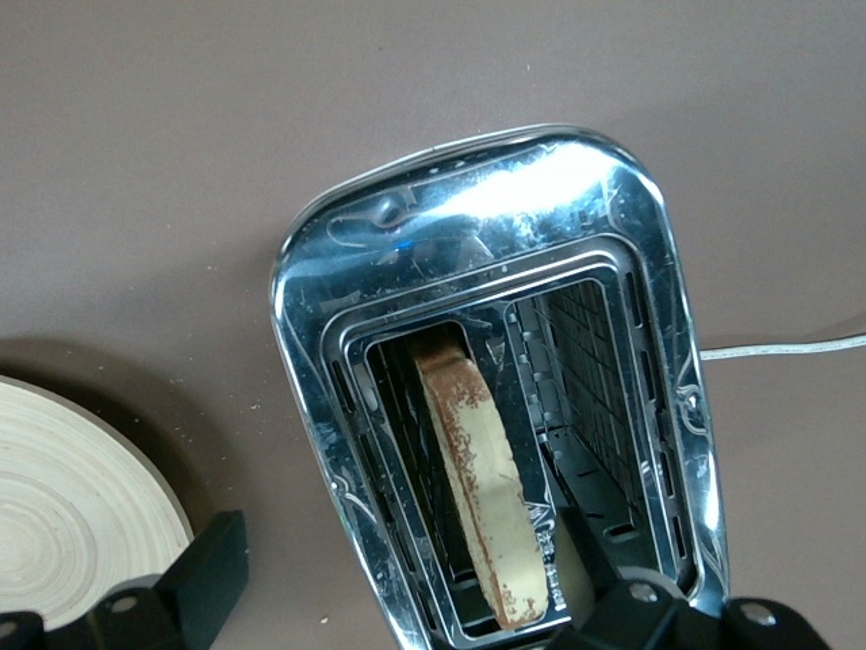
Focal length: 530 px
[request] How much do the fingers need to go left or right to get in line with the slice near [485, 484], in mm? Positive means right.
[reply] 26
